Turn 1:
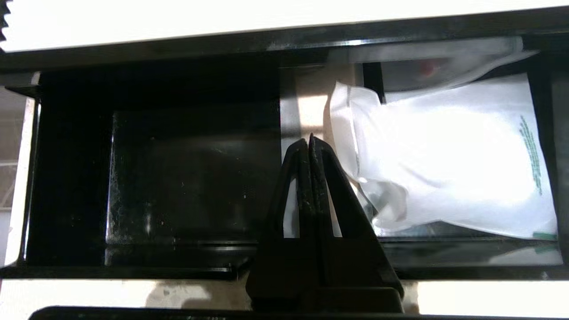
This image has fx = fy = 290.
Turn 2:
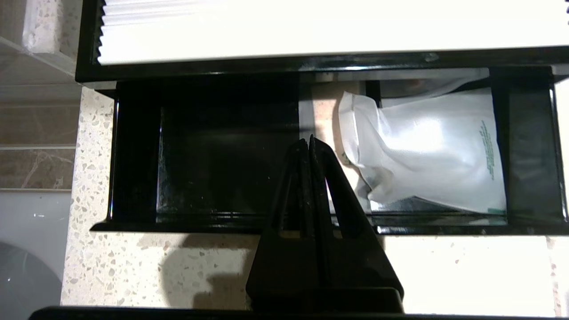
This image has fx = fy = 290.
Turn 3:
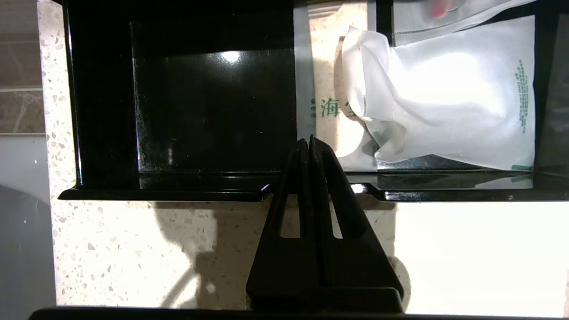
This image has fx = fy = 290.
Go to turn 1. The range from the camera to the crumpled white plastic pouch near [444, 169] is 4.8 inches.
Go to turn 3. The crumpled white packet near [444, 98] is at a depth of 5.7 inches.
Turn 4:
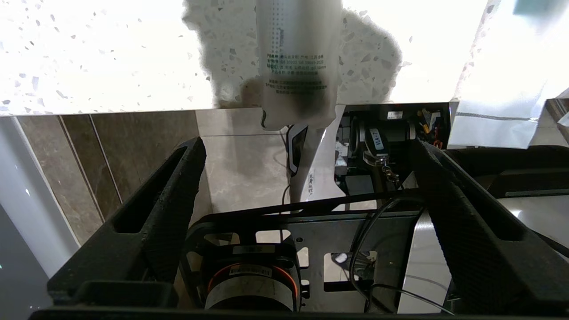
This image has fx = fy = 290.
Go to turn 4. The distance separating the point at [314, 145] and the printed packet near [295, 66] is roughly 27.5 inches.
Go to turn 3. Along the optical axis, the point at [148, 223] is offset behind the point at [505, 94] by 1.3 inches.
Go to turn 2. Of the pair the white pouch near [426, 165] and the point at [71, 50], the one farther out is the point at [71, 50].
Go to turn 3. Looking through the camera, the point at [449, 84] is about 5.8 inches away.
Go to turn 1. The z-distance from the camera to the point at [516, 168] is 4.8 inches.
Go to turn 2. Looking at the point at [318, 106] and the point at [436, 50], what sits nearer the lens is the point at [436, 50].
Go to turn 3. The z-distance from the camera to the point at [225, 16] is 6.4 inches.
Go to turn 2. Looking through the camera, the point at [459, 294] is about 6.8 inches away.
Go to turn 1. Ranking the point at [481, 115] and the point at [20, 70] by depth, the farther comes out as the point at [481, 115].
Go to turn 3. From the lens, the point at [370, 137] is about 6.4 inches away.
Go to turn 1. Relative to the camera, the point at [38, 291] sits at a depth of 6.2 inches.
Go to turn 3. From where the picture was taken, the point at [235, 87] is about 6.6 inches away.
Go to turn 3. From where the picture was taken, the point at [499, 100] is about 5.8 inches away.
